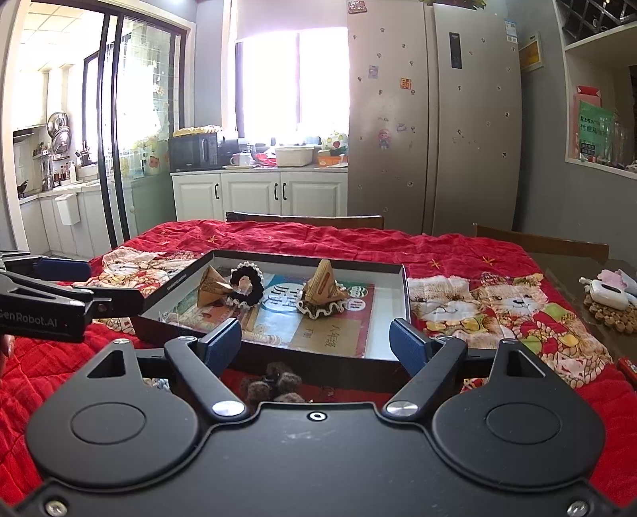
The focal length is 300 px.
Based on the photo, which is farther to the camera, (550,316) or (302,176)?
(302,176)

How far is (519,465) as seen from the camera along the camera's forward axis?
32 mm

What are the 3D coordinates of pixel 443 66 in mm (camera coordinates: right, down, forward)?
(614, -894, 1141)

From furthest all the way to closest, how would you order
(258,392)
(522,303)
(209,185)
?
(209,185) > (522,303) > (258,392)

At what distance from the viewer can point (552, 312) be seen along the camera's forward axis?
1.081ft

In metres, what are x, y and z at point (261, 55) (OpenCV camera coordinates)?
(-0.457, -1.612, 2.036)

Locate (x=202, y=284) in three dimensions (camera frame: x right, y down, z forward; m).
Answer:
(-0.156, 0.047, 0.381)

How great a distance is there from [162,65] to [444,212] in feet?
7.84

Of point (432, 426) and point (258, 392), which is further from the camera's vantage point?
point (258, 392)

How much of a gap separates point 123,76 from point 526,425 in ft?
7.99

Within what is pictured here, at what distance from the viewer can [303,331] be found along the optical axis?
338mm

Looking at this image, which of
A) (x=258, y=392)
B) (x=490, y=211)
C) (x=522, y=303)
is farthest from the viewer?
(x=490, y=211)

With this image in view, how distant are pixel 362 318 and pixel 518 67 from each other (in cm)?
157.1

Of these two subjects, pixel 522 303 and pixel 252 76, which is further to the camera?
pixel 252 76

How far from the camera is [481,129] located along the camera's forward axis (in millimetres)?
1213

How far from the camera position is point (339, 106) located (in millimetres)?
2054

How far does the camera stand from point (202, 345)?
95 mm

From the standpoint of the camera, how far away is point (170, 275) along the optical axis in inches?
19.10

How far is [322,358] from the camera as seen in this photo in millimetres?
249

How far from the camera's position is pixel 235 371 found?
0.28 m

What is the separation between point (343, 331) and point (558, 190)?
1267 mm

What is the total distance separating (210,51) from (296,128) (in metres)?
1.06

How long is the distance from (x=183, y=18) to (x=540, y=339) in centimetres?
292.2
